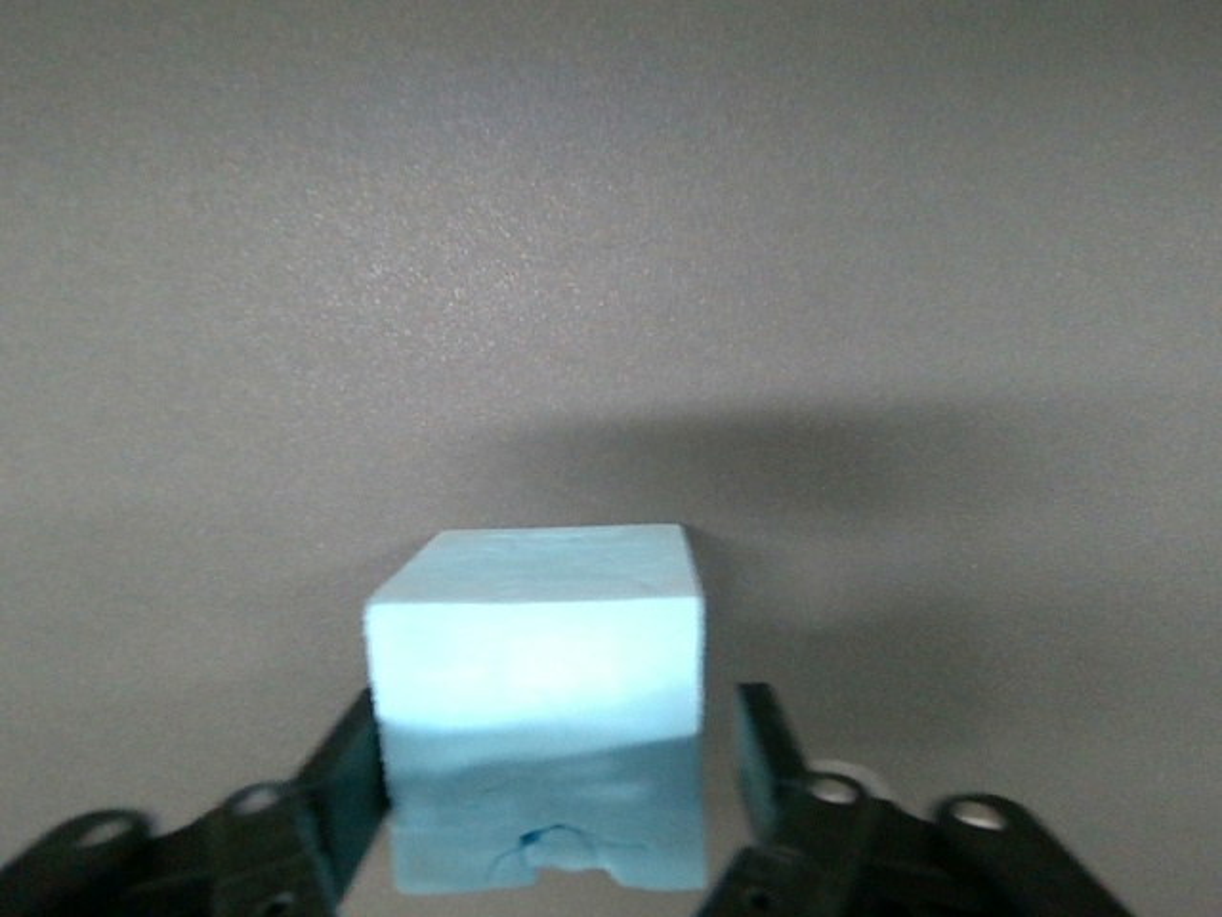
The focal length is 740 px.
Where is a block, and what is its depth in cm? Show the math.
Position in the image: (537, 654)
Edge pixels: (376, 712), (700, 707)
Span in the image = √((700 - 376)² + (712 - 707)²) = 324 px
Physical span ≈ 5.8 cm
Distance = focal length × physical span / span in the image = 740 × 5.8 / 324 = 13.2 cm
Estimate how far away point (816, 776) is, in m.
0.116
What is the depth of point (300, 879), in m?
0.087
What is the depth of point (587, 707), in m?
0.130
